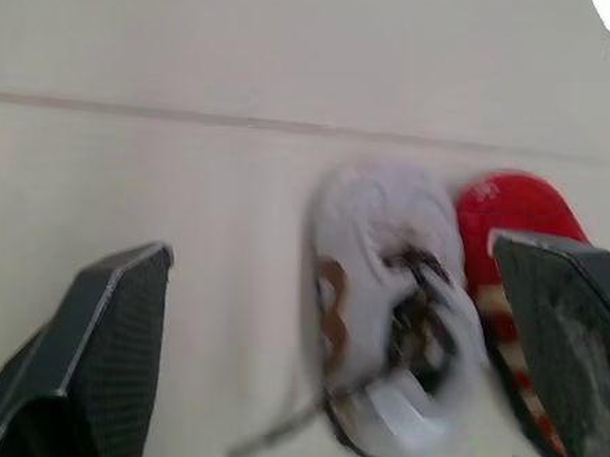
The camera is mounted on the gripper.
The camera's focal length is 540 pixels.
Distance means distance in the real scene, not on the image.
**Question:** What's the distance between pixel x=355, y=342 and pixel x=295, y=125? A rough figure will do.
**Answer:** Approx. 0.16 m

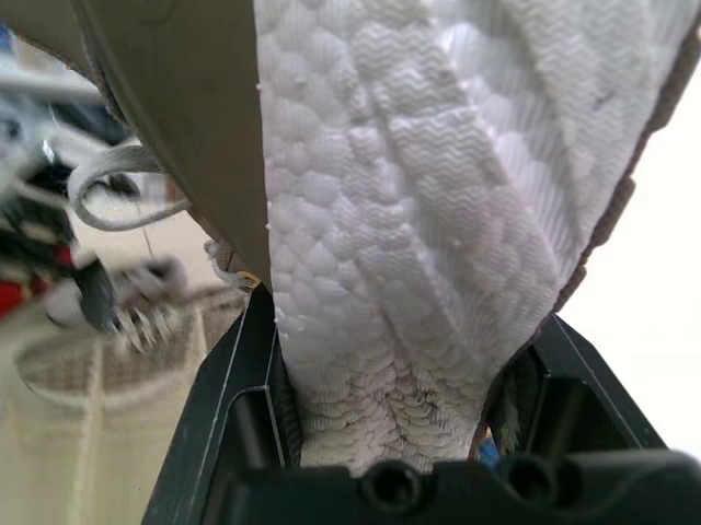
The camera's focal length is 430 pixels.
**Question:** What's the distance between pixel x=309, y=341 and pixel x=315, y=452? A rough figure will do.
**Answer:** Approx. 0.03 m

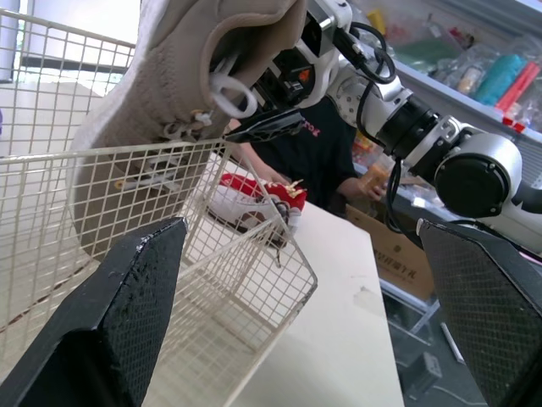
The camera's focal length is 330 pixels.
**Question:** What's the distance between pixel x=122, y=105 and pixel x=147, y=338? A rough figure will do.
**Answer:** Approx. 0.16 m

